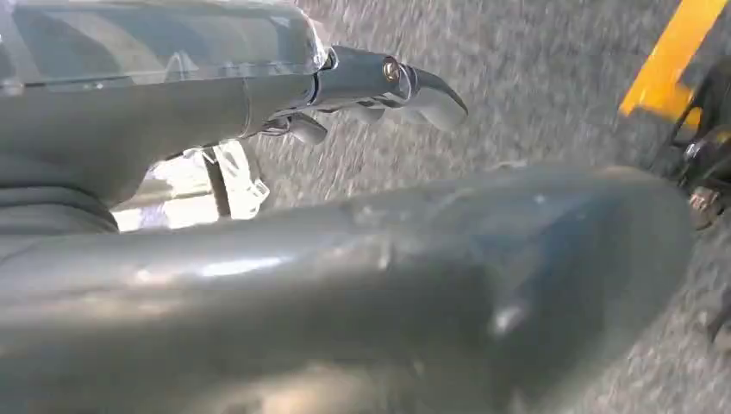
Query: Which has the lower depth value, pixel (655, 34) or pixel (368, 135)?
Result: pixel (655, 34)
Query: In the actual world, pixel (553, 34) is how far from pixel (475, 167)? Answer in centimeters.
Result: 15.8 centimetres
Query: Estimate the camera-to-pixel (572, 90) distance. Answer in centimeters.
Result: 37.8 centimetres
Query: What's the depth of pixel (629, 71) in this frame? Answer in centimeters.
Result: 35.4 centimetres
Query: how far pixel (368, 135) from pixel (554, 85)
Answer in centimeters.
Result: 22.5 centimetres
